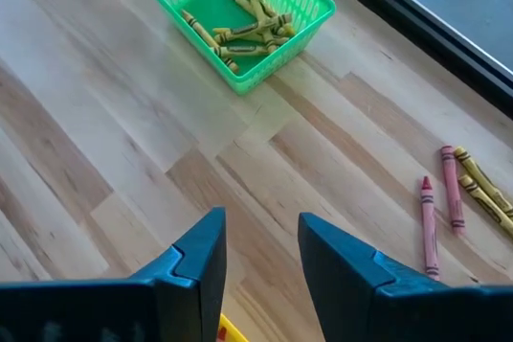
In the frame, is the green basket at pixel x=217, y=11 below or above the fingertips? above
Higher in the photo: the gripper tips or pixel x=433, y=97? pixel x=433, y=97
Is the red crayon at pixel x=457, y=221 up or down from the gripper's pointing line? down
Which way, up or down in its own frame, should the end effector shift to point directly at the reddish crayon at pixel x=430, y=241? down
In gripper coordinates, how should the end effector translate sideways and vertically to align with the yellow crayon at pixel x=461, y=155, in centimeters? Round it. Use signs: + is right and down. 19, 3
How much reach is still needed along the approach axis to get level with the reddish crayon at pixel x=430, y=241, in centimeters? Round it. 13
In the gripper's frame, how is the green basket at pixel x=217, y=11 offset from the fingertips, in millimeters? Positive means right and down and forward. -36, -97, 271
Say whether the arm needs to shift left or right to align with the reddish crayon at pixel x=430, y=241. right
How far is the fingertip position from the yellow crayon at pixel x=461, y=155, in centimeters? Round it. 26
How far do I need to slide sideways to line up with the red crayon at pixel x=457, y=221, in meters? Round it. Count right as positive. 0.18
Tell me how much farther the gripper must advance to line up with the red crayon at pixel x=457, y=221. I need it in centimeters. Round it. 14
